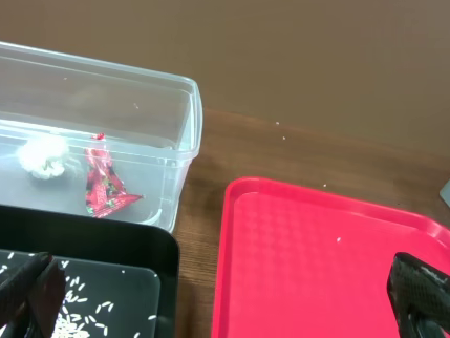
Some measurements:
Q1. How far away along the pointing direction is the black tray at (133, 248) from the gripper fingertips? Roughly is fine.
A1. 15 cm

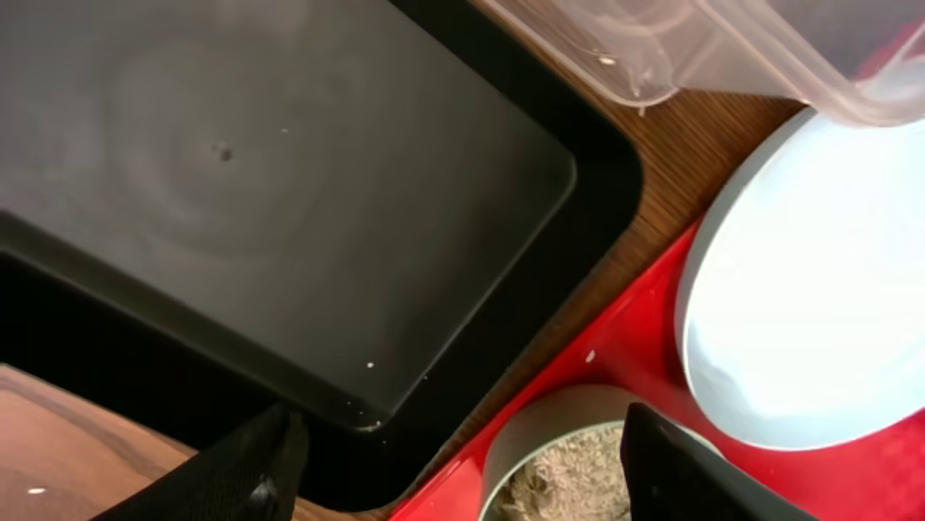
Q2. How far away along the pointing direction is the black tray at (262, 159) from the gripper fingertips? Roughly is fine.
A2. 11 cm

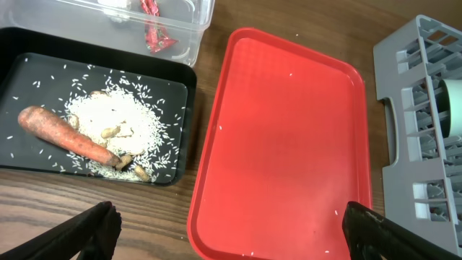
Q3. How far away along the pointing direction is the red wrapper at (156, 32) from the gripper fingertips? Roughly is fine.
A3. 29 cm

